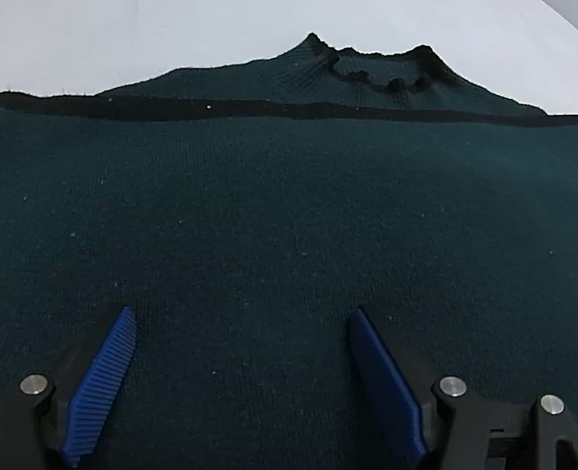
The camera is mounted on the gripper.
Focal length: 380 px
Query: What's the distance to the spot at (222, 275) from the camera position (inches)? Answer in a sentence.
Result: The spot at (222, 275) has a depth from the camera of 4.7 in.
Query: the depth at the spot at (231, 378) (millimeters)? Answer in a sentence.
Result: From the viewpoint of this photo, the spot at (231, 378) is 105 mm away.
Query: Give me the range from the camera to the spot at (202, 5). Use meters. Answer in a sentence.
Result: Seen from the camera, the spot at (202, 5) lies at a depth of 0.257 m.
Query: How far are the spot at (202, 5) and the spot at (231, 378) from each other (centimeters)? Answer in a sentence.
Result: Taking depth into account, the spot at (202, 5) and the spot at (231, 378) are 27.8 cm apart.
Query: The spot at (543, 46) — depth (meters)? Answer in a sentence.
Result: In camera coordinates, the spot at (543, 46) has a depth of 0.392 m.
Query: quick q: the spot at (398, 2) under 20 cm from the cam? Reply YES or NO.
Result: NO.
